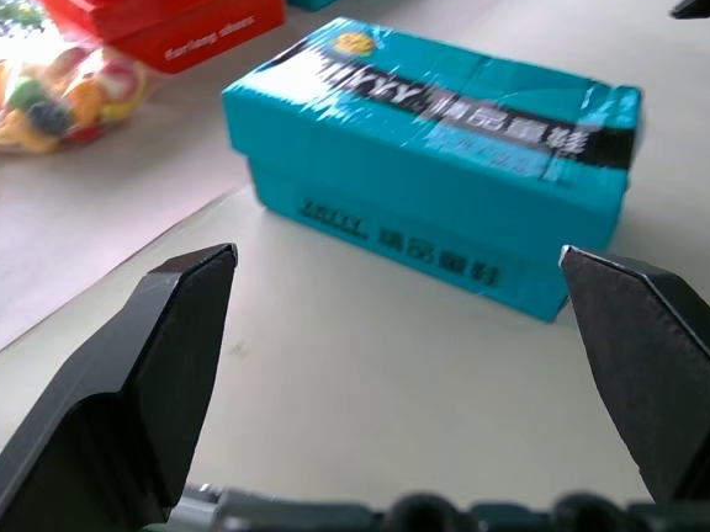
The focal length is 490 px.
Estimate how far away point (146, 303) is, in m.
0.072
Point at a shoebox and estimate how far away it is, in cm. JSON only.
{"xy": [454, 161], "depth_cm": 23.9}
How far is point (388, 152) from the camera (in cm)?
25.2
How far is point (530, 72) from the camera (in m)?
0.296
